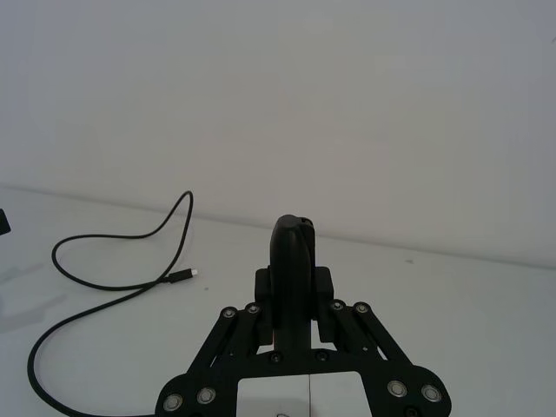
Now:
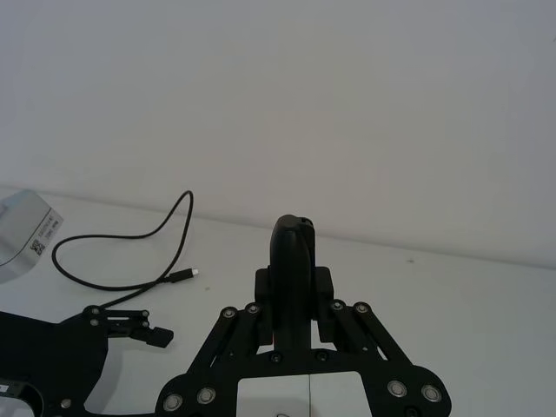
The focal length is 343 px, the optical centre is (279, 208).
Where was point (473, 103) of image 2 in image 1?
[474, 103]
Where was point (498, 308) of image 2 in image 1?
[498, 309]
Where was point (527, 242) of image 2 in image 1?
[528, 243]
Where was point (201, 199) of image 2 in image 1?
[201, 199]
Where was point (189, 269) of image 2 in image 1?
[189, 269]
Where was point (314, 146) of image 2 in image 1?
[315, 146]
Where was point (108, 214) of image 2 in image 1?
[108, 214]
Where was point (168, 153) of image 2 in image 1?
[168, 153]
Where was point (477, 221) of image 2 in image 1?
[477, 222]
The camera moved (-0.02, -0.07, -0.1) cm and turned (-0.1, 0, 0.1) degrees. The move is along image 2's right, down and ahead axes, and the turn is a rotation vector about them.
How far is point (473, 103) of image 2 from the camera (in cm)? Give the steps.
Match in image 1: (474, 103)
Lens distortion: small
Corrected for the turn = (474, 103) rotated by (0.1, 0, -0.1) degrees = (474, 102)
Disparity in x = 474 - 473 = 1 px, too small to triangulate
Depth by eye ~ 43.3 cm
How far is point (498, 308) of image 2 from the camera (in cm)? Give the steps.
Match in image 1: (498, 309)
Lens distortion: small
Corrected for the turn = (498, 309) rotated by (0.1, 0, -0.1) degrees = (498, 308)
Disparity in x = 498 - 498 = 0 px, too small to triangulate
Depth by eye ~ 39.1 cm
